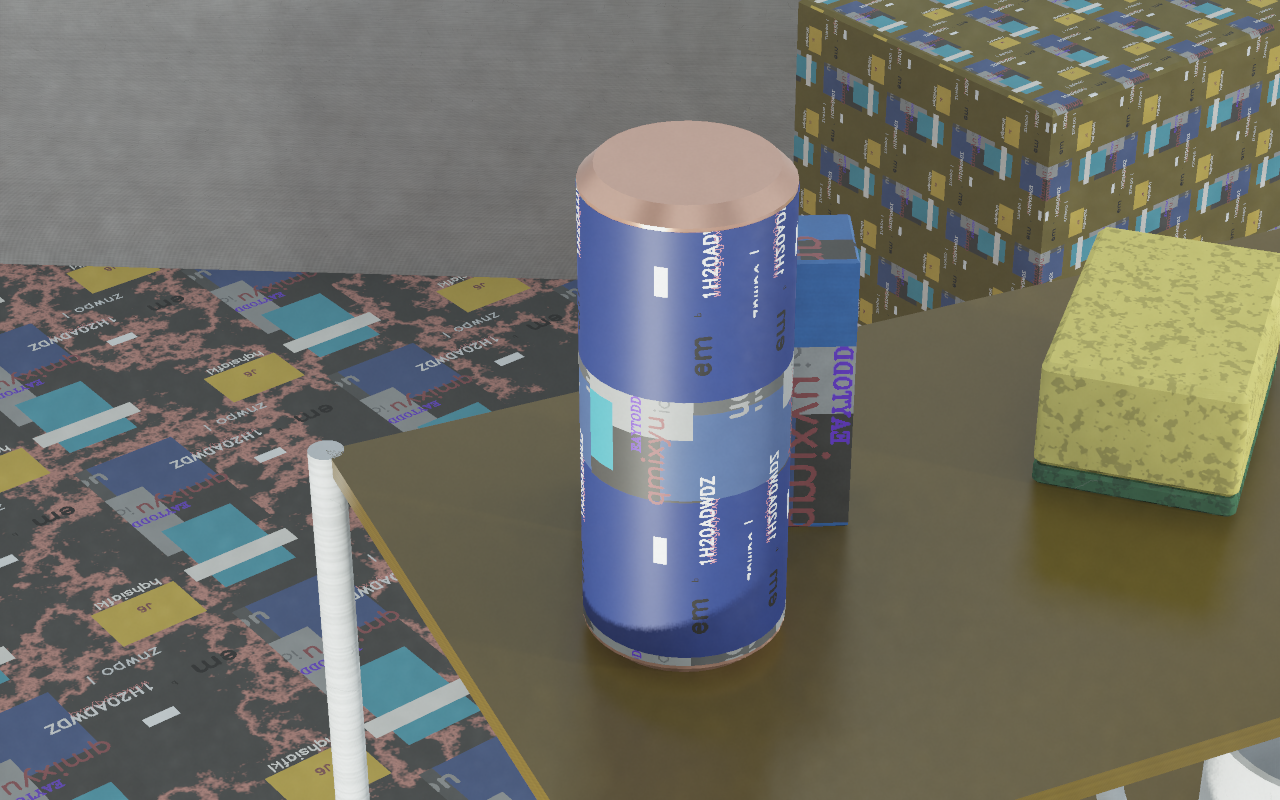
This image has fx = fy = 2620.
Operator: What depth would a depth sensor at the camera report for the sponge located at (1160, 372)?
Robot: 72 cm
Operator: Tell me how far into the scene the can located at (685, 390) sits, measured from the camera.
Robot: 62 cm
Operator: From this vantage point, how far off is pixel (1029, 340)?
Robot: 81 cm
Operator: So how far away from us is pixel (562, 633) in this picture?
Robot: 69 cm
Operator: Could you estimate how far pixel (477, 772) is from the camera?
Robot: 274 cm
Operator: What's the length of the vector from pixel (562, 633) to pixel (477, 772)?
Robot: 208 cm
